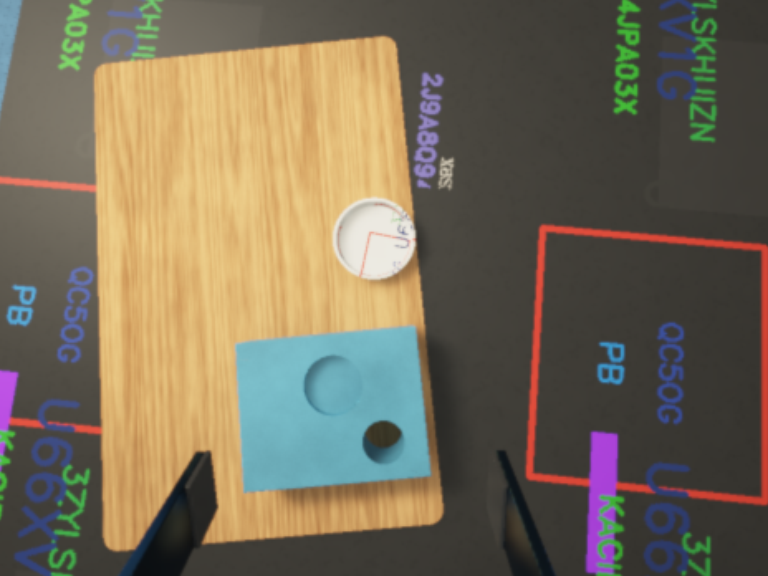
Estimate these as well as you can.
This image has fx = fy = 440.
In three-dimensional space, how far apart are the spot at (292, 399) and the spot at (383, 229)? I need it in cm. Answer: 12
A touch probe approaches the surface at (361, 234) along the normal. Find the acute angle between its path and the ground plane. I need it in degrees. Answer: 90
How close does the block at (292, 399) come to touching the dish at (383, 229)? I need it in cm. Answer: 3
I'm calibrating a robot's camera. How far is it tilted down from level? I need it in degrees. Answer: 87
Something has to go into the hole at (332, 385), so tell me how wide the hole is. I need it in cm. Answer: 4
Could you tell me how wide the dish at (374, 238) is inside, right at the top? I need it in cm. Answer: 5
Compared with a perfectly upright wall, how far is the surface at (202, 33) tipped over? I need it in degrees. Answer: 90
